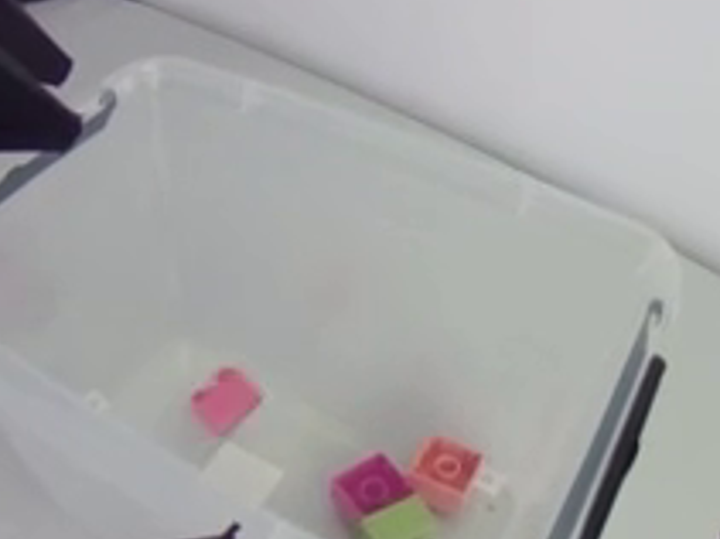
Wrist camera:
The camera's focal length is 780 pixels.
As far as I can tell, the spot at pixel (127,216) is 0.406 m from the camera.
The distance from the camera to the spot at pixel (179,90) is 0.379 m.
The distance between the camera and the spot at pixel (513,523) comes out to 0.388 m.
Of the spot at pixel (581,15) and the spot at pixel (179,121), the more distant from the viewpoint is the spot at pixel (581,15).
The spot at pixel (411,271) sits 0.360 m from the camera.
